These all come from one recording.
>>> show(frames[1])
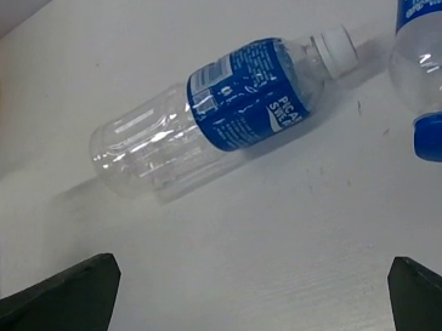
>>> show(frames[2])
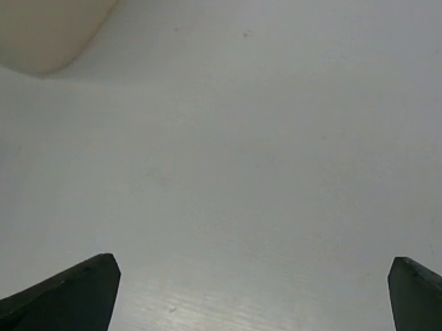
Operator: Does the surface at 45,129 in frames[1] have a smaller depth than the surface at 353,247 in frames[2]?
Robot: No
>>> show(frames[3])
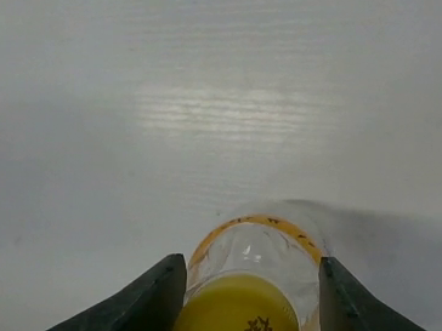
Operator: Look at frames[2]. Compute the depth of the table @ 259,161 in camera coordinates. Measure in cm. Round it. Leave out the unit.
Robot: 41
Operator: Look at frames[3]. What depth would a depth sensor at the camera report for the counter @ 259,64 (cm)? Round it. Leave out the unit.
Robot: 27
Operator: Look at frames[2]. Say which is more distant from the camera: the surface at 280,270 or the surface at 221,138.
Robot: surface at 221,138
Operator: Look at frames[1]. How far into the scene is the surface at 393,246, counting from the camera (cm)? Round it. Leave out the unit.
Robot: 28
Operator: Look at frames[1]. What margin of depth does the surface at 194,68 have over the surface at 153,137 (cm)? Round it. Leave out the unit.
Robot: 8
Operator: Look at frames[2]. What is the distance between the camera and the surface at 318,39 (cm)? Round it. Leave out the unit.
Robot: 45
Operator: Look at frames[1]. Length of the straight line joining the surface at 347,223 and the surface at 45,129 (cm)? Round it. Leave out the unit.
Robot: 38
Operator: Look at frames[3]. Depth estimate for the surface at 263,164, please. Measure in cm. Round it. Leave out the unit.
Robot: 27
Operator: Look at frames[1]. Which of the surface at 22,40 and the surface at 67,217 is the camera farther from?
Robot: surface at 22,40
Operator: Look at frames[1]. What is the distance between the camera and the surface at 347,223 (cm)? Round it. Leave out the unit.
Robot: 30
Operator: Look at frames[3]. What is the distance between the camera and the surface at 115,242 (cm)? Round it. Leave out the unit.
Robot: 30
